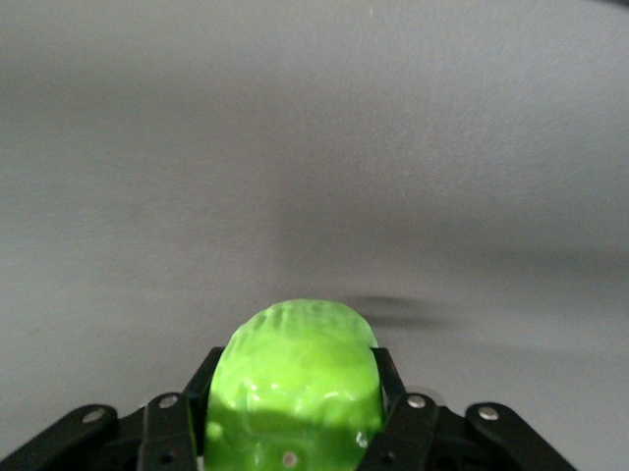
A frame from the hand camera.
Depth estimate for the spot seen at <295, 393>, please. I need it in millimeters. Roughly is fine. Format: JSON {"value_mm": 109}
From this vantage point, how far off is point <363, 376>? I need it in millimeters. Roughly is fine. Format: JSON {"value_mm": 115}
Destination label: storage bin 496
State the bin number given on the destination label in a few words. Bin 496
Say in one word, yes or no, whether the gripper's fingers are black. Yes
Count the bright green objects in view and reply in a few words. One green object
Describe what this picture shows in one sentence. A shiny, bumpy, bright green object sits between the black fingers of a gripper in front of a plain grey surface.
